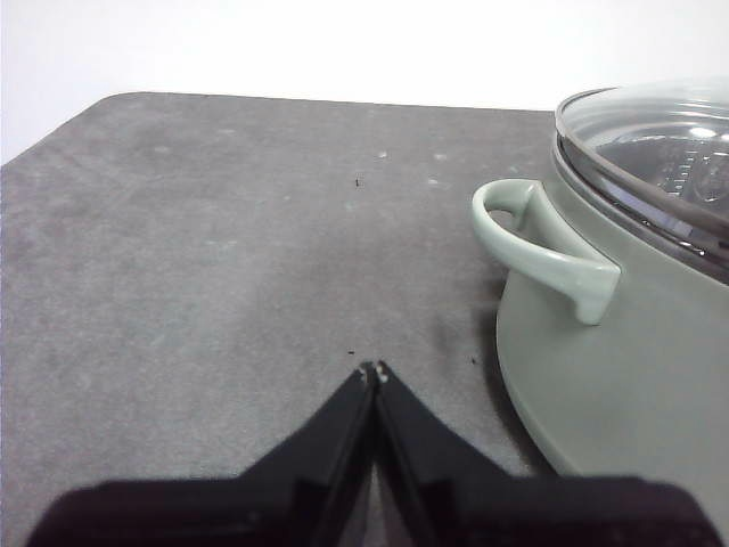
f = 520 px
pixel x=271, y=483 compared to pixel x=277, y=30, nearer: pixel x=271, y=483
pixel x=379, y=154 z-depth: 0.57 meters
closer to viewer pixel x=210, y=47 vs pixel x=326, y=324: pixel x=326, y=324
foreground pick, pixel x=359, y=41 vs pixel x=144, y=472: pixel x=144, y=472
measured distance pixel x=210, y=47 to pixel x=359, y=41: 0.20 meters
